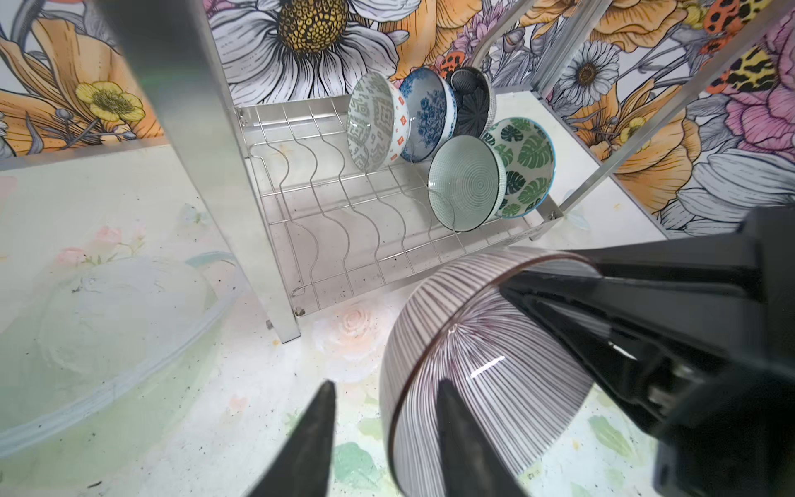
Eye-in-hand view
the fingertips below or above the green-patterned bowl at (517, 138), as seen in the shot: below
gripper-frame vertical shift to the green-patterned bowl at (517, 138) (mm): 31 up
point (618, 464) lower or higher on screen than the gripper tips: lower
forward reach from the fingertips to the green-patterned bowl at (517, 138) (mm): 346
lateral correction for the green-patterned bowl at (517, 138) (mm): 188 to the right
